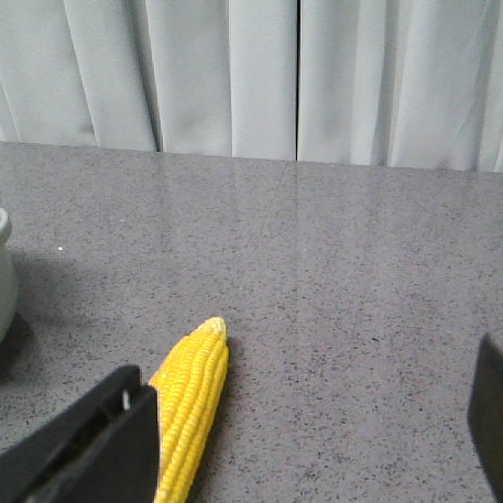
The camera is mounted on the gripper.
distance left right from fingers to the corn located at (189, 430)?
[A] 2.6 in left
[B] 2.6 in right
A
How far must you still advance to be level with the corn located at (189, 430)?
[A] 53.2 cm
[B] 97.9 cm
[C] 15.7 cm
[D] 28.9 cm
C
